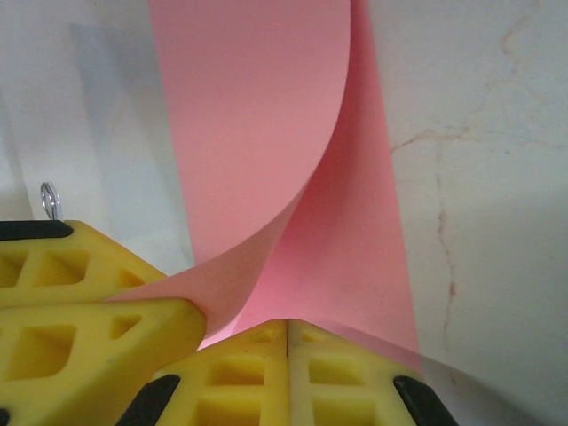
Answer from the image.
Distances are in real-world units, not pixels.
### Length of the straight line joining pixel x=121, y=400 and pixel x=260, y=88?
9.1 cm

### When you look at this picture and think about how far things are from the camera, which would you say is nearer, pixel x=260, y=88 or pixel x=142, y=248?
pixel x=260, y=88

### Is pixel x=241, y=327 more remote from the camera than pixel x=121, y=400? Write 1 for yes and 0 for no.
1

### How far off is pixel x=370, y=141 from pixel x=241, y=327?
9.9 cm

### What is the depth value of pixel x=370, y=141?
8.6 cm

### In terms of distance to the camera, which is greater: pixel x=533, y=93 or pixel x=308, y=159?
pixel x=308, y=159

